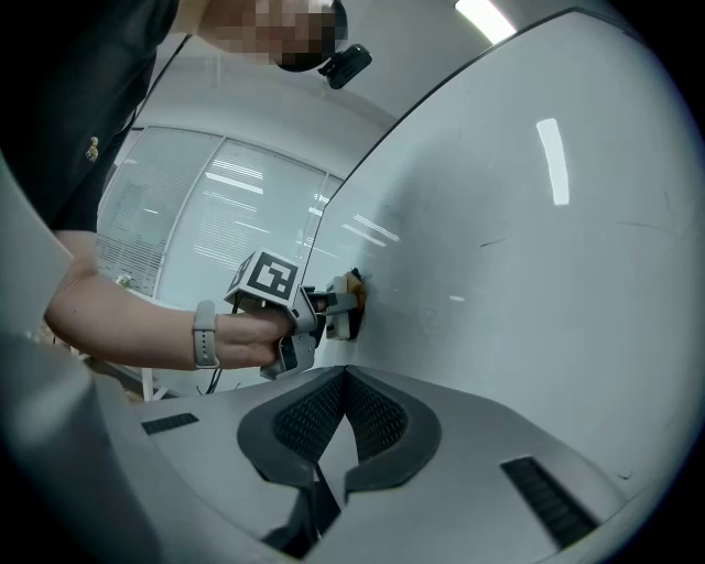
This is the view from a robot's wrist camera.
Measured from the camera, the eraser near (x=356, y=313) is 0.279 meters away.
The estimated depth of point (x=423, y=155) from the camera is 0.248 meters.
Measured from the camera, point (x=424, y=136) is 0.257 meters away.
